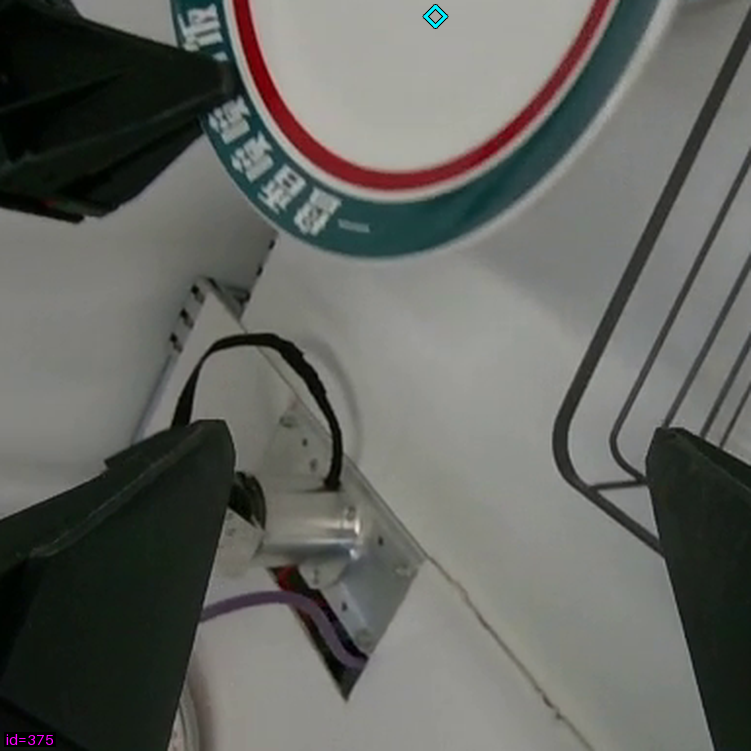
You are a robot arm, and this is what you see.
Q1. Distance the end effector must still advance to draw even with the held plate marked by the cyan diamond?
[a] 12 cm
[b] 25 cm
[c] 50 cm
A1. [a] 12 cm

